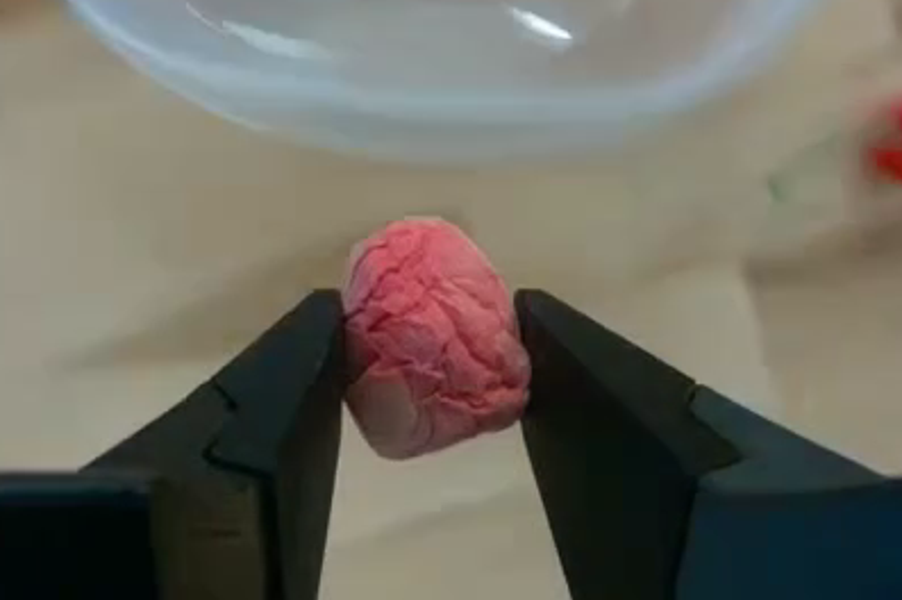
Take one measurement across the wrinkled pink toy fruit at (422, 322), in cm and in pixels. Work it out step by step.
Actual span: about 3.0 cm
Edges: (395, 221), (455, 445)
Span in the image = sqrt((455 - 395)^2 + (445 - 221)^2) = 232 px
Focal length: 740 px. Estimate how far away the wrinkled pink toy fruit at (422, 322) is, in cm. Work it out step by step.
Depth = focal length * actual span / span in the image = 740 * 3.0 / 232 = 9.6 cm
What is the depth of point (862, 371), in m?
0.20
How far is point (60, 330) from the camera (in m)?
0.19
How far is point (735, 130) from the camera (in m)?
0.19
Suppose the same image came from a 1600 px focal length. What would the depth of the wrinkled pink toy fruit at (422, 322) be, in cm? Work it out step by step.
Depth = focal length * actual span / span in the image = 1600 * 3.0 / 232 = 20.7 cm
